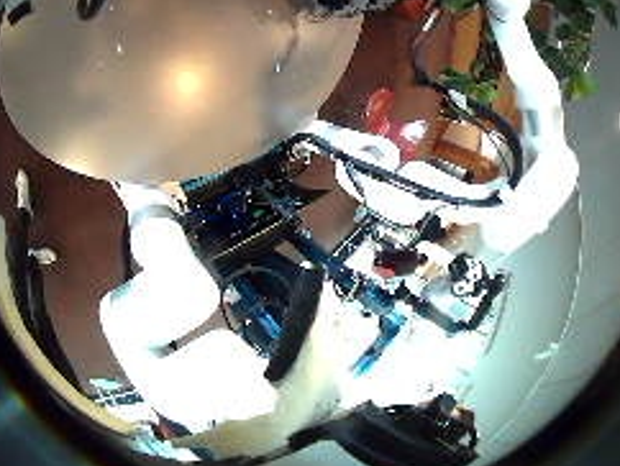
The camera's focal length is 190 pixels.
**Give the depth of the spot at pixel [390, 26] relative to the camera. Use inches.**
45.7

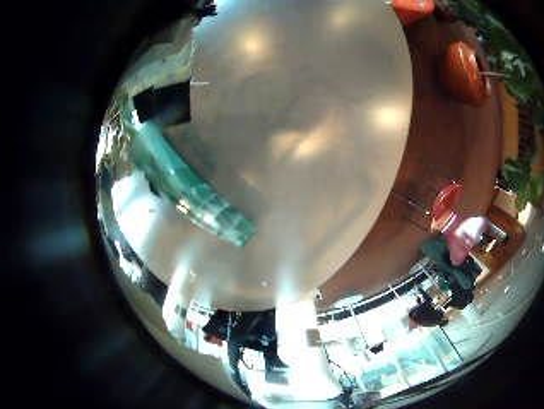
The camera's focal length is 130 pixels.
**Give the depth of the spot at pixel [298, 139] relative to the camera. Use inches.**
3.2

